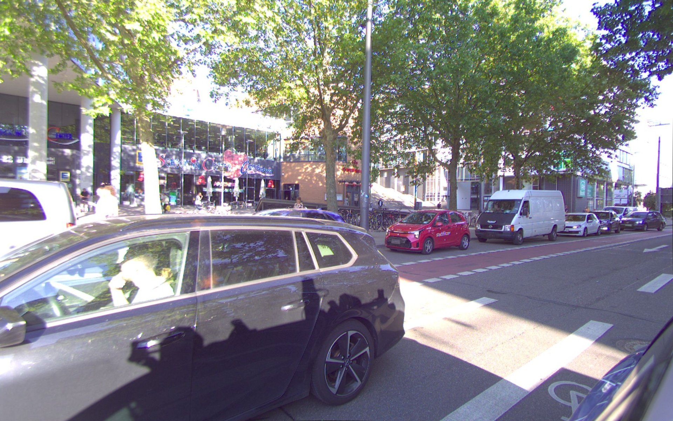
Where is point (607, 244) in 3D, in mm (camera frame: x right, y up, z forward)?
(12091, -1603, 15252)

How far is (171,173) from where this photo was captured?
139ft

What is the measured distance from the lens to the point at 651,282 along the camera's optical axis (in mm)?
7191

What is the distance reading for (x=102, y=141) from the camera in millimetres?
34271

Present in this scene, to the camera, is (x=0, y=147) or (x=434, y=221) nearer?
(x=434, y=221)

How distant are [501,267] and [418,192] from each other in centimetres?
6831

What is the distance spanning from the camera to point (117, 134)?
3420cm

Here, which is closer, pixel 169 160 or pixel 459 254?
pixel 459 254

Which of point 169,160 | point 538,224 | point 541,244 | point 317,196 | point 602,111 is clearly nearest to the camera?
point 541,244

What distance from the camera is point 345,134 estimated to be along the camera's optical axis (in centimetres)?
1830

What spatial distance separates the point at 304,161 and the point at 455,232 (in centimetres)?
3430

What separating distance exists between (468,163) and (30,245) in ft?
122

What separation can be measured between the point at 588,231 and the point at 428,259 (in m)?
16.6

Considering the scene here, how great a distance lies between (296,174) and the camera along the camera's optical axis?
45663 millimetres

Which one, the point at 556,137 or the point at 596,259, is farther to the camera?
the point at 556,137

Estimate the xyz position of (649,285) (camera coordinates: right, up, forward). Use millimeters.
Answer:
(6312, -1502, 6911)

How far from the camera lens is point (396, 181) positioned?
79124 millimetres

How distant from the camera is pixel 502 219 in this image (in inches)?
605

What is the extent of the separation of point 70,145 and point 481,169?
137 feet

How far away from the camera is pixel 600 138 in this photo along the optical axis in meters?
28.2

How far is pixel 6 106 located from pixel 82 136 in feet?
50.0

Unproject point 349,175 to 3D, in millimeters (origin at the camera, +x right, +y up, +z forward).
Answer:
(2253, 3864, 45633)

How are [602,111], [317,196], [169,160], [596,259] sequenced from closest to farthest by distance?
1. [596,259]
2. [602,111]
3. [169,160]
4. [317,196]
